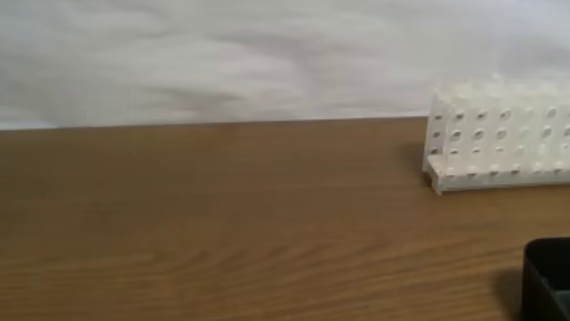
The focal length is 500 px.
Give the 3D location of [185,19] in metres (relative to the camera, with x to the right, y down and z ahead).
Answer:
(-0.113, -0.160, 0.583)

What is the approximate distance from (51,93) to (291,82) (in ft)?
0.96

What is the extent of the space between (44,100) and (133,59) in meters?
0.13

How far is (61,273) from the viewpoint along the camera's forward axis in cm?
38.7

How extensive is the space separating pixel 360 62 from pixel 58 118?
38.1cm

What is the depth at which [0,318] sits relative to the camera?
1.137 ft

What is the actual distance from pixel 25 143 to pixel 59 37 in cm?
12.9

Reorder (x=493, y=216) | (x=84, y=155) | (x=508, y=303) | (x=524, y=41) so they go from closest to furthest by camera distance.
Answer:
(x=508, y=303)
(x=493, y=216)
(x=84, y=155)
(x=524, y=41)

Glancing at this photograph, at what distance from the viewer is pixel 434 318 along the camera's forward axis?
0.33 metres

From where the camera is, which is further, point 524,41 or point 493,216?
point 524,41

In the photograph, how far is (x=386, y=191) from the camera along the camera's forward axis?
0.48 meters

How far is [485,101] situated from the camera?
17.52 inches

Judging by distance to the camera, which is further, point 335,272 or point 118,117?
point 118,117

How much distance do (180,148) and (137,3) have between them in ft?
0.55

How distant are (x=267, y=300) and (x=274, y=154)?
0.752 feet

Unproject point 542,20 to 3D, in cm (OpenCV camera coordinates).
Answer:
(31.1, -16.7, 59.5)

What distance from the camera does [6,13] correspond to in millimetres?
574

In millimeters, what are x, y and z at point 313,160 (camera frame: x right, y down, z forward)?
(32, 0, 545)

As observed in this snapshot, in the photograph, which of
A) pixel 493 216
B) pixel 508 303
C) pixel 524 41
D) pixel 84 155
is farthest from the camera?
pixel 524 41

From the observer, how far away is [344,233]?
1.388 ft

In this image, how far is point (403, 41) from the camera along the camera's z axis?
60.2 cm

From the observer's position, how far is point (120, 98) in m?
0.63

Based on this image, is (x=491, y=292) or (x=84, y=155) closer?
(x=491, y=292)
